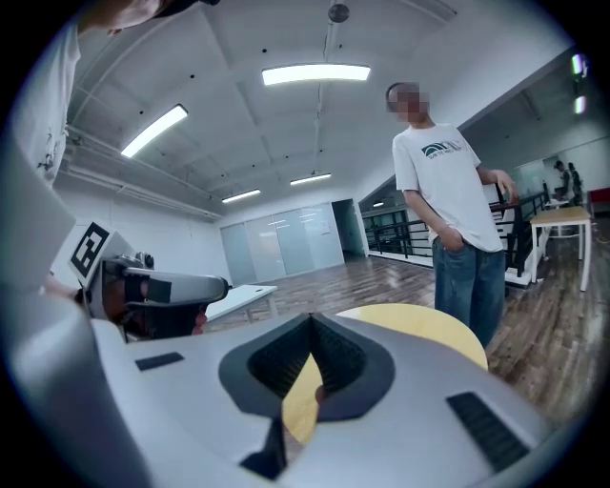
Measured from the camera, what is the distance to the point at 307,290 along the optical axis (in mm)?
3214

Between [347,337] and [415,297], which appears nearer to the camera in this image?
[347,337]

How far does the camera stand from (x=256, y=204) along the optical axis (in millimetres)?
5048

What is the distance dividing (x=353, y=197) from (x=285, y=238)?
2.84m

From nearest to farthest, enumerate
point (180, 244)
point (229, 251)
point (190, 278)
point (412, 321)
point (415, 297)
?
point (190, 278), point (412, 321), point (415, 297), point (180, 244), point (229, 251)

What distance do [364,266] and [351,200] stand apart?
8.498ft

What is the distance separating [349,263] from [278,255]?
8.035ft

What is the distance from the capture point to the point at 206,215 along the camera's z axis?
4.51m

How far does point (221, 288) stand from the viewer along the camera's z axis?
13.4 centimetres

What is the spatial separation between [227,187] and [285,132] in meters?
2.83

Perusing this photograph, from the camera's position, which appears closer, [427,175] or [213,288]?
[213,288]

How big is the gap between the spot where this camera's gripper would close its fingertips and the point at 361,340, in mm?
58

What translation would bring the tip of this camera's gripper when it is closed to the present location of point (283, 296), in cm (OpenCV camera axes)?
(-53.7, 122.1, 299.4)

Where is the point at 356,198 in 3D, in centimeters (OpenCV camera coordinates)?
(179.9, -152.9, 500.4)

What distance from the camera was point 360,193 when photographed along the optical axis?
4.96 m

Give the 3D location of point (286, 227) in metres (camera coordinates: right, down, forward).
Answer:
(-0.741, -0.460, 4.961)

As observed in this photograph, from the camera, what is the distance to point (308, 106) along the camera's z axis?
240.4cm

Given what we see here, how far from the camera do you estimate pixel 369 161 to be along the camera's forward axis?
145.64 inches

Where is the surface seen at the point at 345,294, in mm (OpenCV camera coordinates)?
(681, 983, 2458)

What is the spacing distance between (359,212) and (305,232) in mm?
2116

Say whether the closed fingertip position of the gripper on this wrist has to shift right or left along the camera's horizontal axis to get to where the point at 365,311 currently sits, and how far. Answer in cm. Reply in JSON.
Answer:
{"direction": "right", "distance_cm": 26.4}

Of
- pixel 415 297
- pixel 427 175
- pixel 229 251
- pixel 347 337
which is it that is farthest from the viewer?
pixel 229 251

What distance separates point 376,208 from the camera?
5.30 metres

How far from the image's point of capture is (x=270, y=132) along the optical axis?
9.525 feet

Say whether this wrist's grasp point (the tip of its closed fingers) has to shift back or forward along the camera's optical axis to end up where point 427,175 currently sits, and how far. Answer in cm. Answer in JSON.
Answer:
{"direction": "forward", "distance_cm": 42.4}

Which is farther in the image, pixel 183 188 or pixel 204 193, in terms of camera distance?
pixel 204 193

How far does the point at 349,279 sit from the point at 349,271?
715 mm
